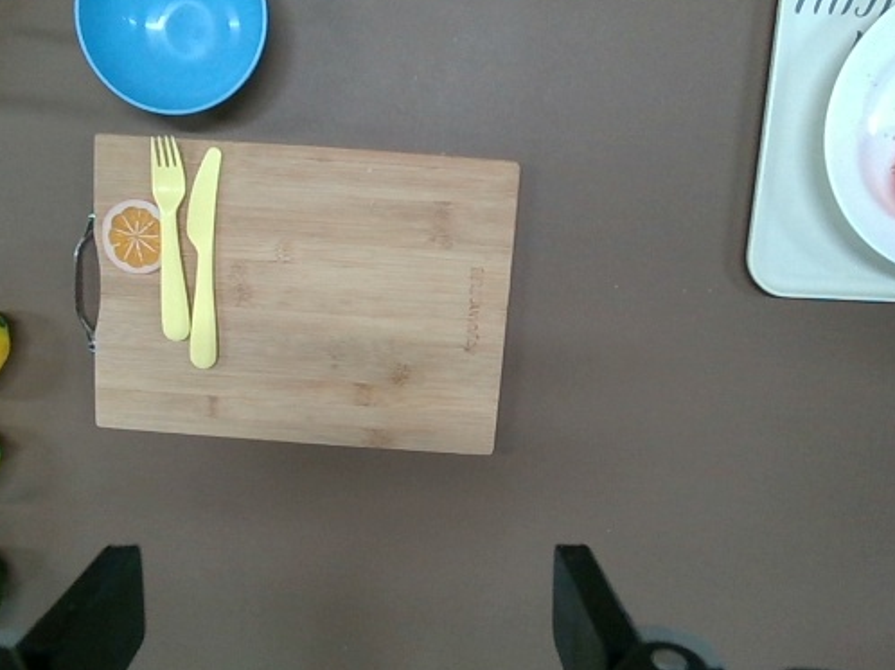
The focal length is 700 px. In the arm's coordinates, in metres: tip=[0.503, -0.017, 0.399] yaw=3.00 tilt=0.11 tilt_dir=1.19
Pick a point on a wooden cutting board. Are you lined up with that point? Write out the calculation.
Wooden cutting board: pixel (365, 261)
Spot straight below the gripper: (393, 280)
Offset right in the picture ~ -0.022 m
Offset up in the picture ~ 0.015 m
Picture right, in the arm's axes = (cos(yaw), sin(yaw)) = (cos(3.00), sin(3.00)) = (-0.990, 0.141)
Picture up, in the arm's axes = (-sin(yaw), cos(yaw)) = (-0.141, -0.990)
Move = offset right * picture right + offset up * picture up = -0.022 * (-0.990, 0.141) + 0.015 * (-0.141, -0.990) = (0.020, -0.018) m
Target = tip + move = (0.503, -0.017) + (0.020, -0.018) = (0.523, -0.035) m
Distance to move = sqrt(0.020**2 + (-0.018)**2) = 0.027 m
Lined up (within 0.02 m)? 0.027 >= 0.02, so no
